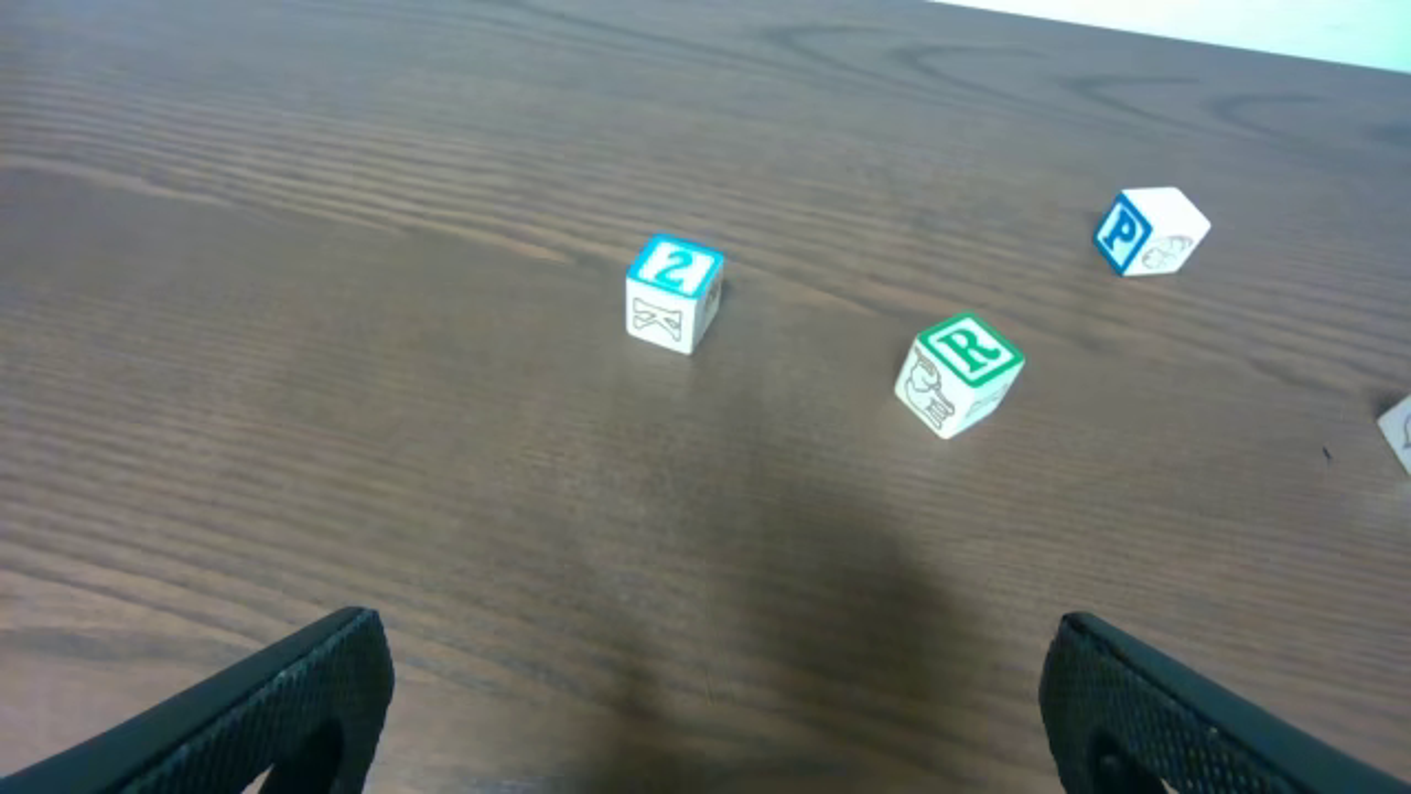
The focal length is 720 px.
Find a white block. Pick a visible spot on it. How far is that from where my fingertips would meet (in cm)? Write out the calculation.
Where the fingertips would meet: pixel (704, 651), depth ≈ 9.5 cm
White block: pixel (677, 267), depth ≈ 26.6 cm
Forward = object depth - fingertip depth = 26.6 - 9.5 = 17.1 cm
Right of the fingertips ≈ -1.2 cm
Down from the fingertips ≈ -8.2 cm
Total distance = √(forward² + right² + down²) = √(17.1² + (-1.2)² + (-8.2)²) = 19.0 cm
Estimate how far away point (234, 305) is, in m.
0.281
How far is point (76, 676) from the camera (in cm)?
19.3
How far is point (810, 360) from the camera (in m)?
0.287
